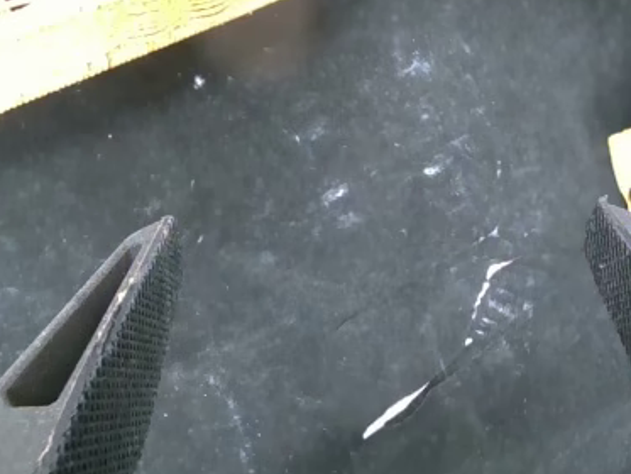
Prompt: If you measured straight from the point at (574, 122) to the point at (115, 12) with a ruler, what would you get?
Response: Best guess: 10.6 inches.

Prompt: Tell me how far into the scene the point at (219, 430) sits, measured from the camera.
Response: Roughly 10.0 inches from the viewpoint.

Prompt: distance from camera to the point at (312, 180)?
Response: Roughly 10.9 inches from the viewpoint.

Prompt: I'd like the distance from the camera to the point at (351, 163).
Response: 11.2 inches or so.

Prompt: Checking: how far is the point at (570, 117) from my camera right now?
Response: I'd estimate 13.2 inches.

Prompt: I need to know if the point at (459, 97) is closer than 20 inches to the camera. Reply YES or NO.
Response: YES.

